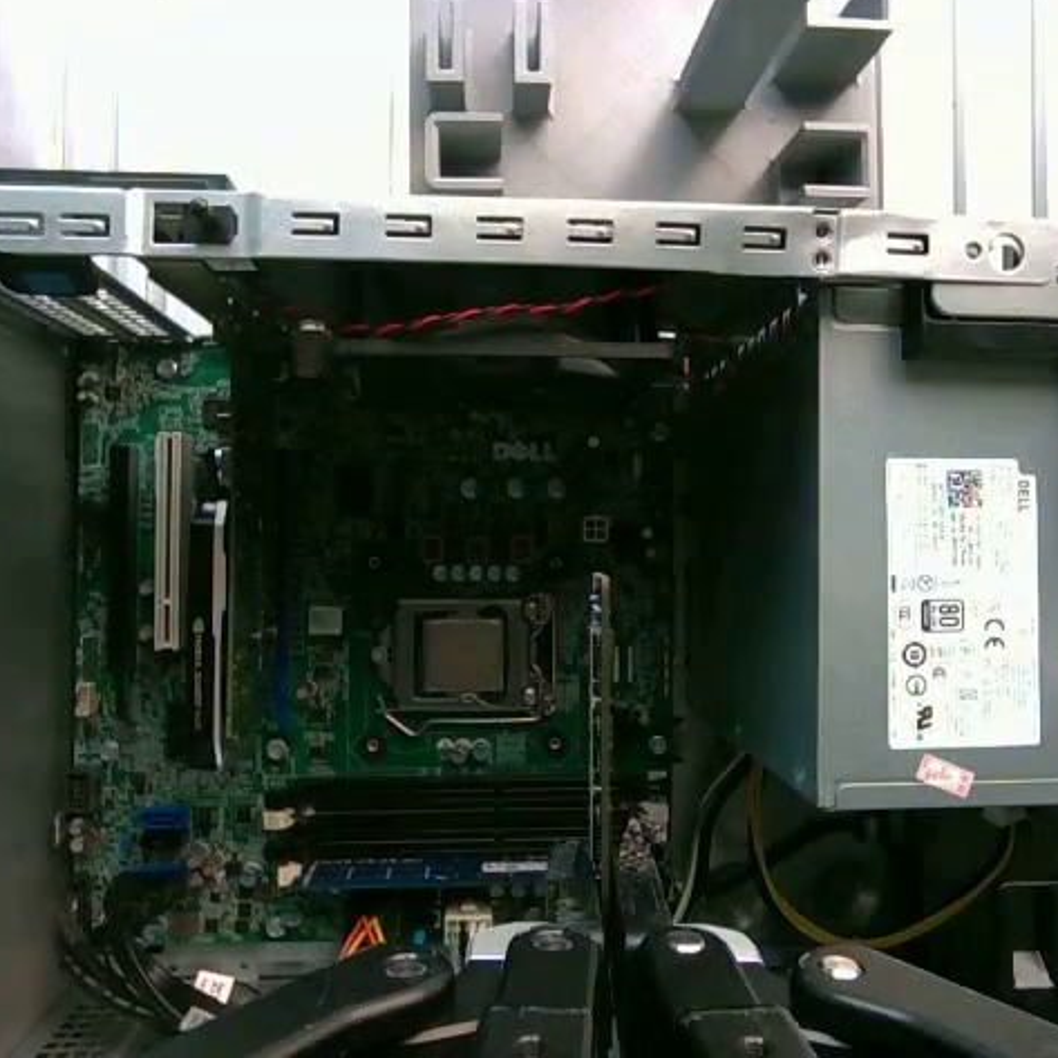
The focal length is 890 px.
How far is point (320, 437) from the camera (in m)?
0.366
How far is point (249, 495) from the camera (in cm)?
31.0
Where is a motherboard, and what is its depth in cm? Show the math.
Pixel: (347, 667)
Edges: (80, 641), (675, 659)
Apparent size = √((675 - 80)² + (659 - 641)²) = 595 px
Physical size ≈ 24.3 cm
Depth = focal length · physical size / apparent size = 890 · 24.3 / 595 = 36.3 cm
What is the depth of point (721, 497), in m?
0.337
